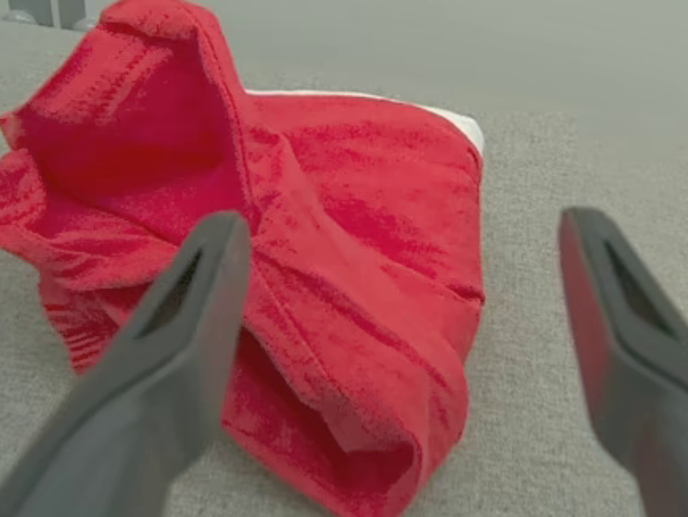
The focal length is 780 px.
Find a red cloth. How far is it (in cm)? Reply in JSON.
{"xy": [145, 140], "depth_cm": 23.4}
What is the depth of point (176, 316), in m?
0.087
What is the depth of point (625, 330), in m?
0.084
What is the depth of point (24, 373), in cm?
25.0
